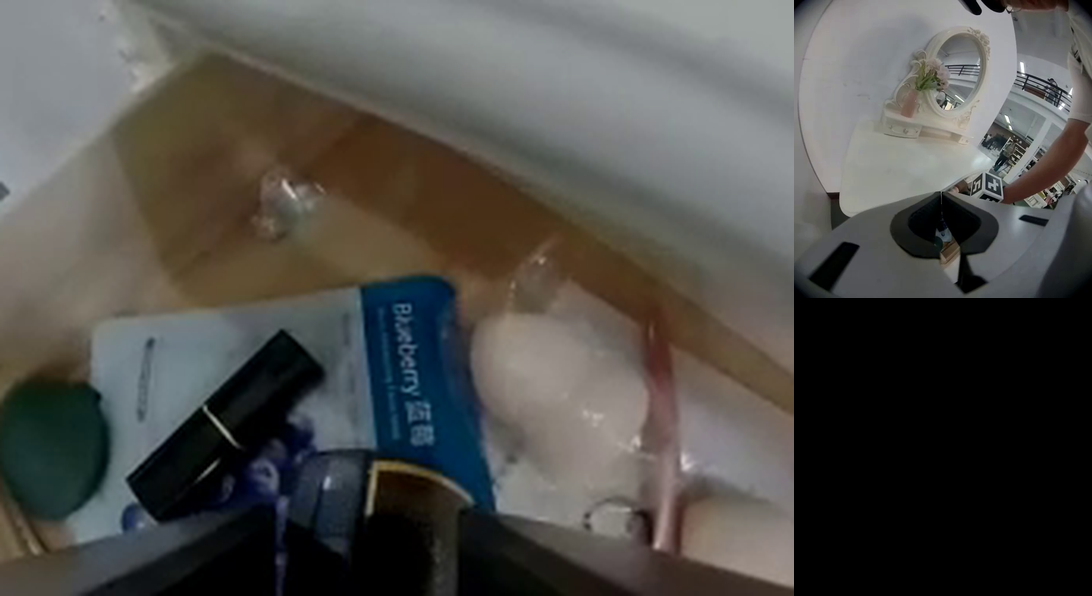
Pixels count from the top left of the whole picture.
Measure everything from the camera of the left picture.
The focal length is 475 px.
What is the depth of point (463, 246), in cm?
18.6
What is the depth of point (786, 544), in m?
0.108
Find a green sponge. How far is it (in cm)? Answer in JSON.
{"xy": [48, 440], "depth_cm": 15.2}
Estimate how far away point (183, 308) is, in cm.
18.5
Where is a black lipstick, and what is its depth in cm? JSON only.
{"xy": [221, 418], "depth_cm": 14.4}
